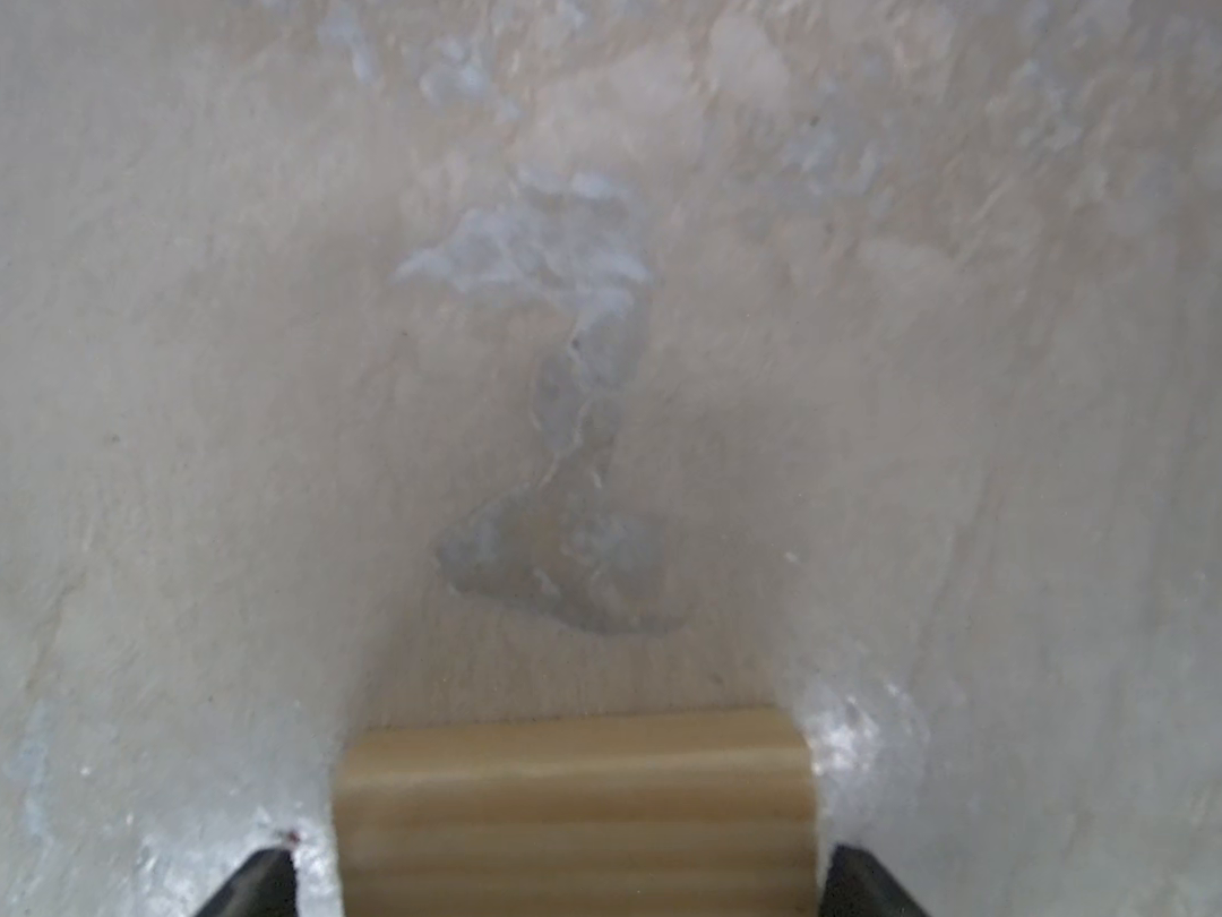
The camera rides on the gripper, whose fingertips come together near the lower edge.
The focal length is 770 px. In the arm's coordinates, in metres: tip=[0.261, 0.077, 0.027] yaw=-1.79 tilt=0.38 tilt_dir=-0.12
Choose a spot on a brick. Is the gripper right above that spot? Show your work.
Brick: pixel (574, 849)
Where the gripper would land: (552, 907)
Error right in the image ≈ 0.002 m
Error up in the image ≈ 0.008 m
Image right, in the arm's axes = (cos(yaw), sin(yaw)) = (cos(-1.79), sin(-1.79)) = (-0.217, -0.976)
Image up, in the arm's axes = (-sin(yaw), cos(yaw)) = (0.976, -0.217)
Move = error right × image right + error up × image up = 0.002 × (-0.217, -0.976) + 0.008 × (0.976, -0.217) = (0.007, -0.004) m
New position = tip + move = (0.261, 0.077) + (0.007, -0.004) = (0.268, 0.073) m
Length of the move = √(0.007² + (-0.004)²) = 0.008 m
Lined up (within 0.02 m)? 0.008 < 0.02, so yes
